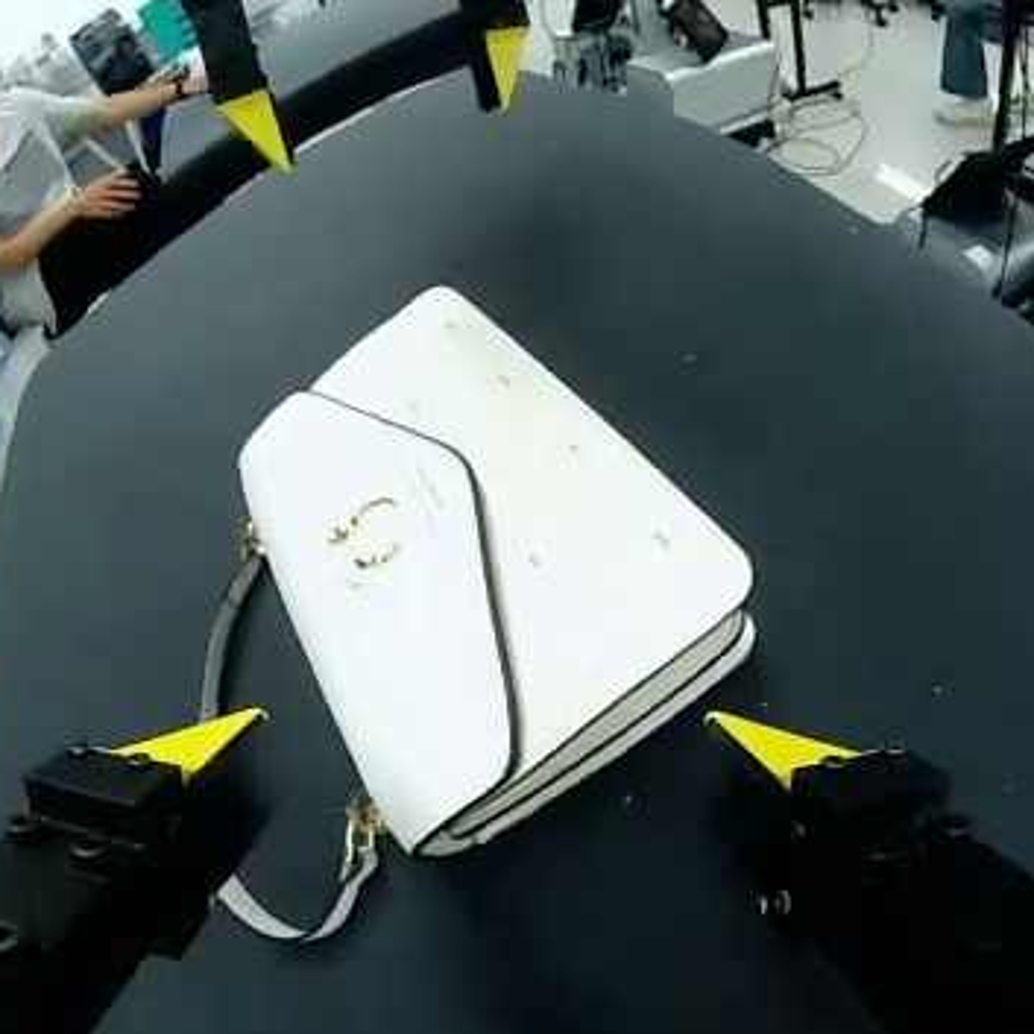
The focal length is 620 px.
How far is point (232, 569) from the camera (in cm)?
30.7
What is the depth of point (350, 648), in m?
0.197
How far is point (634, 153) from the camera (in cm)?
38.3
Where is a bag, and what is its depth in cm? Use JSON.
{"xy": [517, 560], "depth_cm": 18.5}
